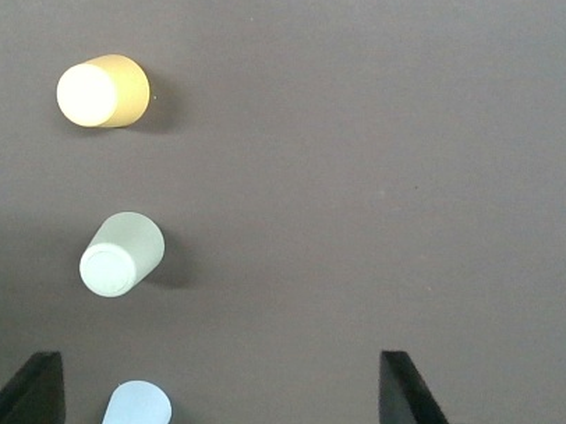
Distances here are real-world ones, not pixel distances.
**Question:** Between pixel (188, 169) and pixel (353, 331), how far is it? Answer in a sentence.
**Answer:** The straight-line distance between pixel (353, 331) and pixel (188, 169) is 26.0 cm.

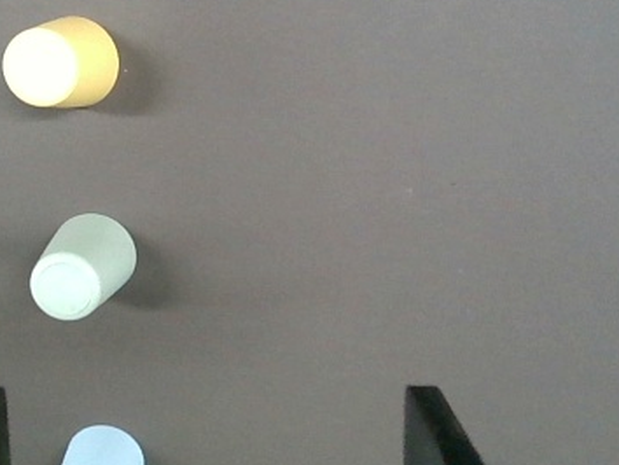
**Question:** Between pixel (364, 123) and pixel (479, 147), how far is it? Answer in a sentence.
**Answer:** The straight-line distance between pixel (479, 147) and pixel (364, 123) is 9.8 cm.

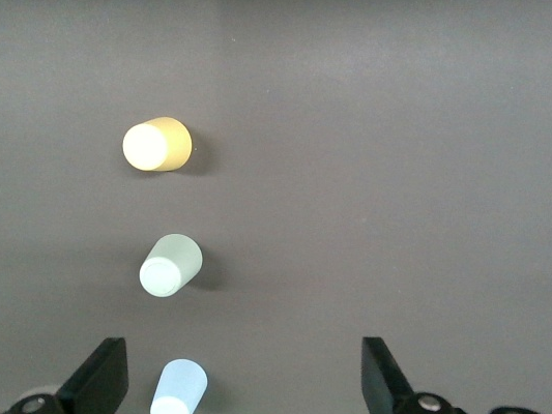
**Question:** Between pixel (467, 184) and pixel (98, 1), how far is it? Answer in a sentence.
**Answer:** The straight-line distance between pixel (98, 1) and pixel (467, 184) is 56.1 cm.

